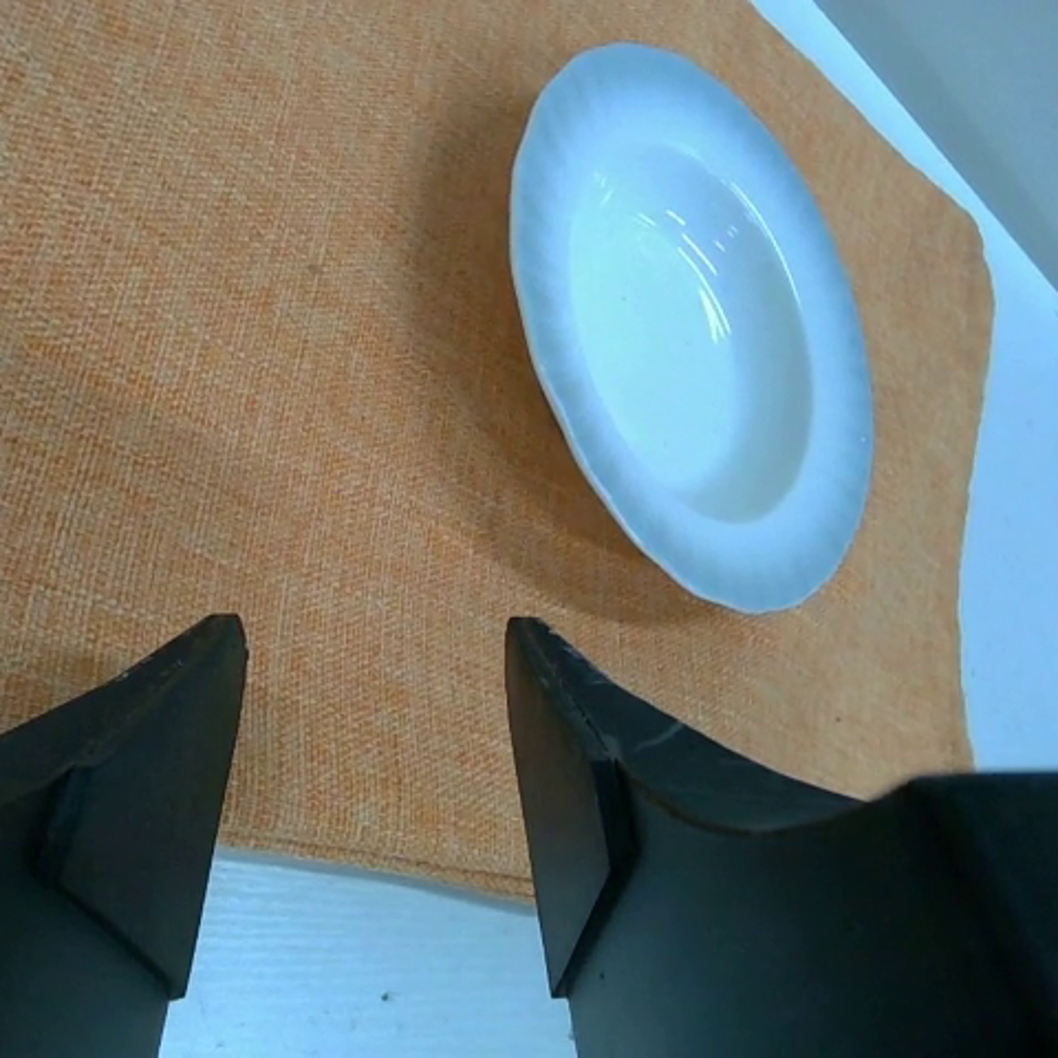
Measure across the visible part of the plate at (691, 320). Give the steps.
True size ≈ 17.9 cm
Opposite edges: (578, 58), (808, 595)
Size in the image = √((808 - 578)² + (595 - 58)²) = 584 px
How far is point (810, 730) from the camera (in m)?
0.312
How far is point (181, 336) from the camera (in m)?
0.197
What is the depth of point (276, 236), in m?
0.217
